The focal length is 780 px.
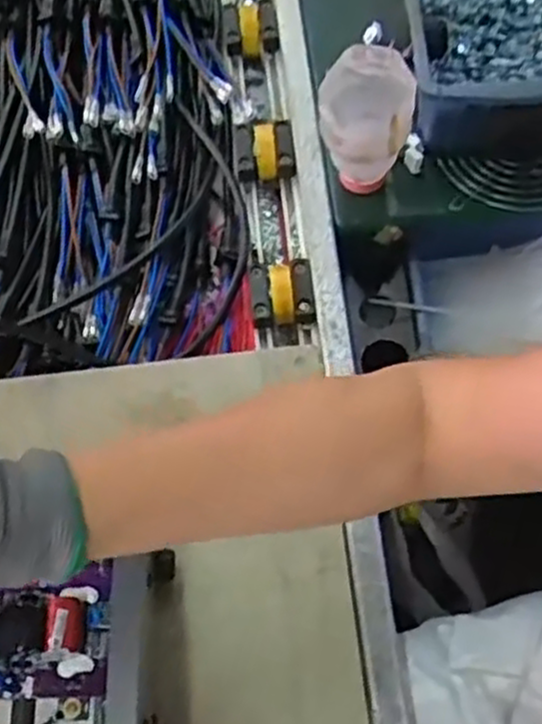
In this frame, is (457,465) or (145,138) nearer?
(457,465)

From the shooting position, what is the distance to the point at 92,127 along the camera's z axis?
722mm

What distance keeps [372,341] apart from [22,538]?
0.384m

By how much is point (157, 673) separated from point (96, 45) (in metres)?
0.589

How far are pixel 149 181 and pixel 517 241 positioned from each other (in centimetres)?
32.8

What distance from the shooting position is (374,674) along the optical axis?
0.495m

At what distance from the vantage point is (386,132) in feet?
1.776

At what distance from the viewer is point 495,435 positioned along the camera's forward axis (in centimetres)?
35.1

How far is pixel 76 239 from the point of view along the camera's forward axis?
2.296ft

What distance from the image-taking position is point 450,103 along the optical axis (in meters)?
0.582

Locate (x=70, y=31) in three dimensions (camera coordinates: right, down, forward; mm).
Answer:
(-197, -323, 781)

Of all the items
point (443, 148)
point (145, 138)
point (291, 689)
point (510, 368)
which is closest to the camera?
point (510, 368)

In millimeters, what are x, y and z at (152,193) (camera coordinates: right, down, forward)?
(-106, -149, 701)

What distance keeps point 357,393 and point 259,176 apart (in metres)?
0.373

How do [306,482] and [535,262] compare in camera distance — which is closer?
[306,482]

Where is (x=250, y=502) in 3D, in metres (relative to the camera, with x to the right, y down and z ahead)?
(-0.010, 0.065, 0.359)

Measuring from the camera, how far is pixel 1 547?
29.6cm

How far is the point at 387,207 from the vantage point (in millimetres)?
631

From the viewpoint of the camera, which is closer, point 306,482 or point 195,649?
point 306,482

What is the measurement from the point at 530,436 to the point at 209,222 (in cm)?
45.6

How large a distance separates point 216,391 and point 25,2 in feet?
1.666

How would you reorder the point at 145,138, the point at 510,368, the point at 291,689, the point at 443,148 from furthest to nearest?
the point at 145,138, the point at 443,148, the point at 291,689, the point at 510,368

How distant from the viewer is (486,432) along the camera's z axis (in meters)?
0.354
